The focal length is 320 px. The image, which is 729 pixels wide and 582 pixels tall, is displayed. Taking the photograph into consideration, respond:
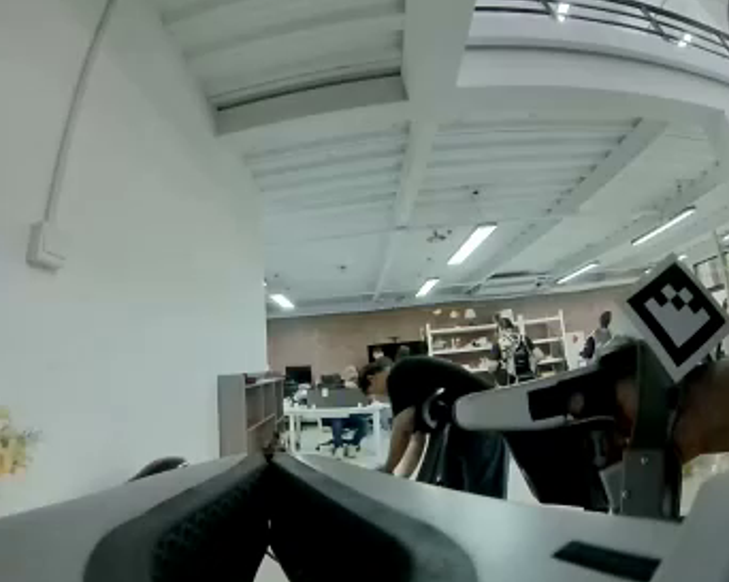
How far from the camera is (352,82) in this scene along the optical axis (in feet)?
5.883

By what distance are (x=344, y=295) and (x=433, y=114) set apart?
3879mm

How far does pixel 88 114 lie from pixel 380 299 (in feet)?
16.867

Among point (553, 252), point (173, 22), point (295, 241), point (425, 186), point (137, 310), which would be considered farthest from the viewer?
point (553, 252)

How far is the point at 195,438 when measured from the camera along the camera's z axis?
1139mm

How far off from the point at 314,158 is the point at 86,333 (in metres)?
2.303

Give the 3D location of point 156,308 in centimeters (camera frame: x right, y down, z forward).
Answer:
(-72.6, 6.0, 97.3)

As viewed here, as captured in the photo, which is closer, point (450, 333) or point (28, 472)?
point (28, 472)

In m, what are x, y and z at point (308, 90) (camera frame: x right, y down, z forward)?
(-0.283, -1.232, 1.786)

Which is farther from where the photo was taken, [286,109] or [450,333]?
[450,333]

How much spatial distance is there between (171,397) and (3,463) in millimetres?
870

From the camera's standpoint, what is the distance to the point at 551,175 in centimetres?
320.8

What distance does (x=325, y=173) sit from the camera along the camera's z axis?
2765 millimetres

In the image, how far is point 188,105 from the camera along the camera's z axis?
4.439ft

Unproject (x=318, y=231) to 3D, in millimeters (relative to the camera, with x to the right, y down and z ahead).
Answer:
(-523, -711, 3772)

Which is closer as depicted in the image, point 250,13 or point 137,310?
point 137,310

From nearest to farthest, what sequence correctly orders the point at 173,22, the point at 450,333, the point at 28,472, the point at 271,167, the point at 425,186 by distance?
the point at 28,472 < the point at 173,22 < the point at 271,167 < the point at 425,186 < the point at 450,333

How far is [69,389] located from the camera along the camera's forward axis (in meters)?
0.530

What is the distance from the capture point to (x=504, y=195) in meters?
3.472

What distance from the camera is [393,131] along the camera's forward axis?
238.8 centimetres

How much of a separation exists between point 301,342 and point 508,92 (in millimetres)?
4545

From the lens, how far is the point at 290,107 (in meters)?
1.771

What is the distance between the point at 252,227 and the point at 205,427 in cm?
166.9
